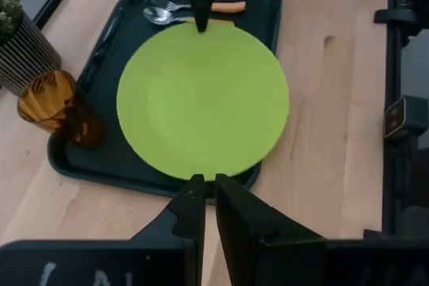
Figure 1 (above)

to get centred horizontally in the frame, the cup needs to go right.
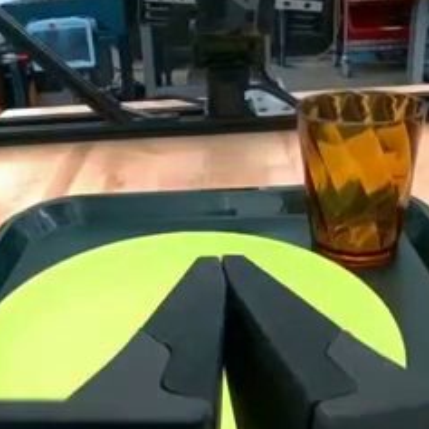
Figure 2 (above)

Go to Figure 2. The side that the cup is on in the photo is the right.
